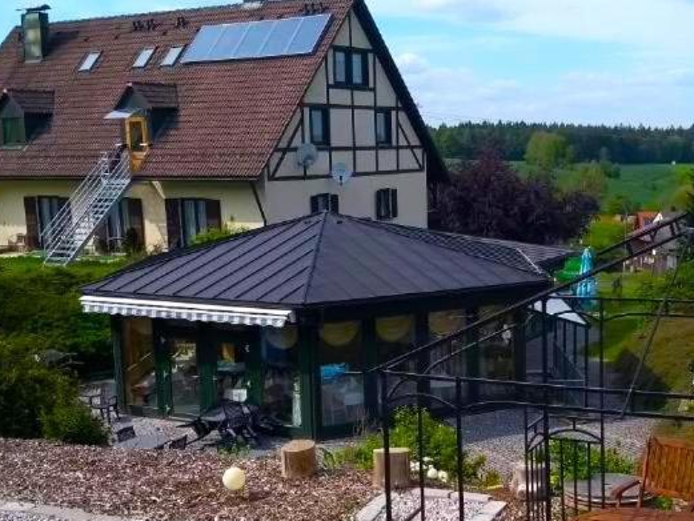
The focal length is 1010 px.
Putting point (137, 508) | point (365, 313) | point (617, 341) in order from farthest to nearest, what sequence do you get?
point (617, 341) → point (365, 313) → point (137, 508)

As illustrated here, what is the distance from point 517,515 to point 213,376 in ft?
26.8

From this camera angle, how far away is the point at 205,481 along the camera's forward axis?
10530 mm

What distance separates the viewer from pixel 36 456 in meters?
11.7

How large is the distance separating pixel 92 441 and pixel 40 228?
769 inches

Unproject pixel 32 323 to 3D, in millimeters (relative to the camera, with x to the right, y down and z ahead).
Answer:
(-6812, 1382, 22360)

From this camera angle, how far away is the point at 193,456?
11636 millimetres

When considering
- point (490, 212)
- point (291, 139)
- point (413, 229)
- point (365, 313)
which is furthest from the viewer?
point (490, 212)

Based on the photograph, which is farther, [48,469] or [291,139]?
[291,139]

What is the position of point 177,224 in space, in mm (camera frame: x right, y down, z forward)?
(-4802, -998, 29321)

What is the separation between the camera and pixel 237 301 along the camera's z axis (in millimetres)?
15387

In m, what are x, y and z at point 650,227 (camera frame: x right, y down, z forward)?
(1.92, -0.21, 6.31)

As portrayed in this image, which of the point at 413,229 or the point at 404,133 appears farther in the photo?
the point at 404,133

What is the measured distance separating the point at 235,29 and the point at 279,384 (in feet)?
58.2

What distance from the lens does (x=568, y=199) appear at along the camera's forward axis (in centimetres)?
3307

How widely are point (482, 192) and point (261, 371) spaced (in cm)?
1861

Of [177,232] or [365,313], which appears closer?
[365,313]

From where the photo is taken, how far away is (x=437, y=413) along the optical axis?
1527 cm

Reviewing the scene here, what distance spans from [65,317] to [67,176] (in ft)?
29.9

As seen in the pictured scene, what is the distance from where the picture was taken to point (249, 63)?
29530 millimetres

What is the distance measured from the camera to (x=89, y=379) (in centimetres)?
2181

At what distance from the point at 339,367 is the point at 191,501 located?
5.84 m

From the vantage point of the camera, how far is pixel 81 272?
24342mm
